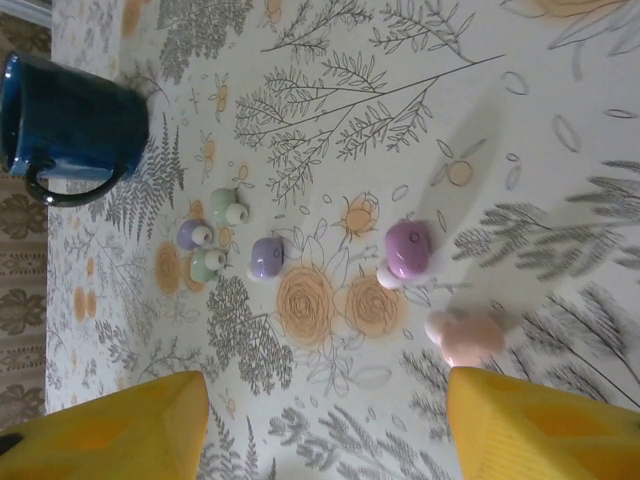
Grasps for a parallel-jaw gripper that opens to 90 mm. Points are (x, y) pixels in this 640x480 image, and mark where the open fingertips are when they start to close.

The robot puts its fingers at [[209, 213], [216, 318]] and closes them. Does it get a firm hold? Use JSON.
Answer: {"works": false, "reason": "blocked"}

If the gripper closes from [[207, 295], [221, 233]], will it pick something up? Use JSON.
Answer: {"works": true}

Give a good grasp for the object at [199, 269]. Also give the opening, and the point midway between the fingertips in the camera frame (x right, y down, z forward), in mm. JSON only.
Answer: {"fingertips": [[206, 298], [220, 229]], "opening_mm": 46, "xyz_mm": [-69, 16, 245]}

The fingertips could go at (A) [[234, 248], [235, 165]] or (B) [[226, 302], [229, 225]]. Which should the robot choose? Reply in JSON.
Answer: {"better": "A", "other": "finger_hits_object"}

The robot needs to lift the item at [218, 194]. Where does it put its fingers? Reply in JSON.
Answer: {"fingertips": [[228, 162], [240, 255]]}

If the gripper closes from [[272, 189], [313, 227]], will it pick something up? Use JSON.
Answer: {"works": false, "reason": "misses"}

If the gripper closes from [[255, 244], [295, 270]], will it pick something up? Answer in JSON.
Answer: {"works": true}

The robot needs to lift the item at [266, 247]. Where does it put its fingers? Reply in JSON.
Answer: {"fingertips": [[249, 241], [298, 285]]}

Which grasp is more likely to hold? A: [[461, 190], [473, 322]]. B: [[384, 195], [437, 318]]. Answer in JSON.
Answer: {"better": "B", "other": "misses"}

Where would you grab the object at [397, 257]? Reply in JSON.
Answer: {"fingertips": [[403, 199], [407, 317]]}

